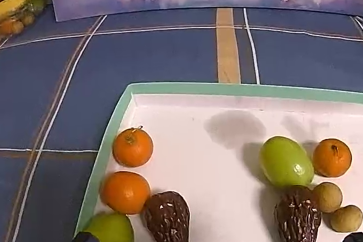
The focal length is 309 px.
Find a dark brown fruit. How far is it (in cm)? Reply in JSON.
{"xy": [298, 222], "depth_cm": 21.6}
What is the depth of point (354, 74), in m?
0.367
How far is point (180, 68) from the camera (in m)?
0.362
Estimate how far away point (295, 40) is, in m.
0.407
